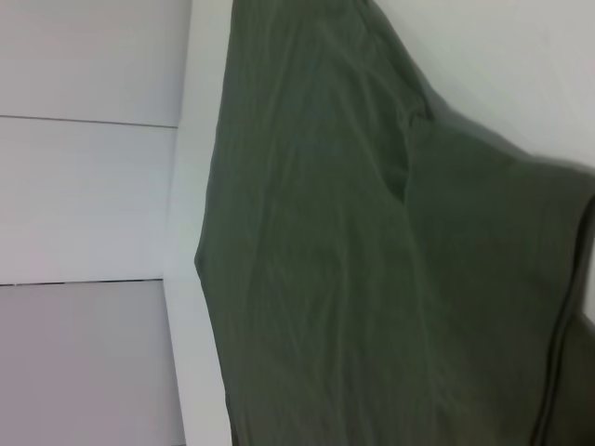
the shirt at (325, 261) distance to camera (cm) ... 39
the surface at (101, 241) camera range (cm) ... 117
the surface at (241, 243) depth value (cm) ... 61
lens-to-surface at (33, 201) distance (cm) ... 106
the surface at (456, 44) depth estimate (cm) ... 25
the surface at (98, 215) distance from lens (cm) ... 113
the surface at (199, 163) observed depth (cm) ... 86
